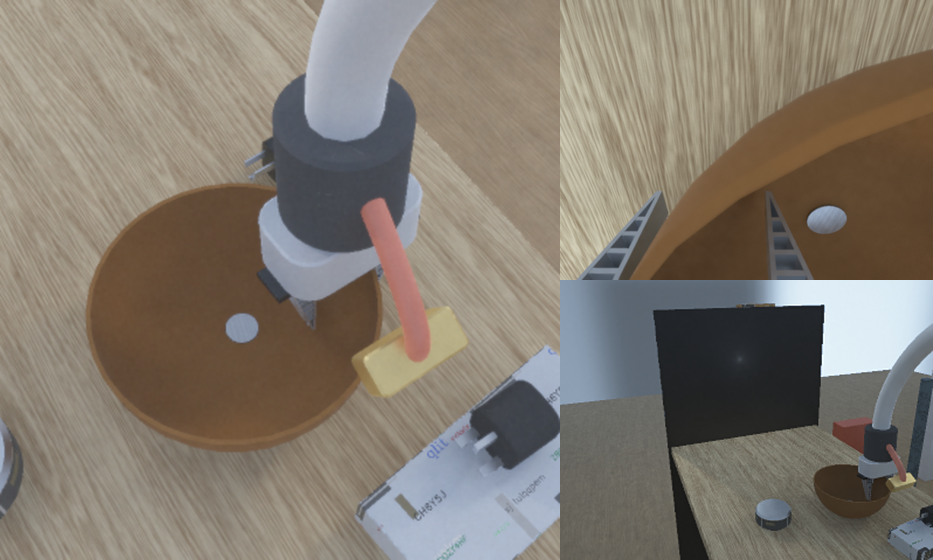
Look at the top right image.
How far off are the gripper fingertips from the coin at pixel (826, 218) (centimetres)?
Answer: 6.8 centimetres
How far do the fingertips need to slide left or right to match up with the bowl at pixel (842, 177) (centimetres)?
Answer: 6.6 centimetres to the right
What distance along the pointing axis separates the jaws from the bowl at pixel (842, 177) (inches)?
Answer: 0.6 inches
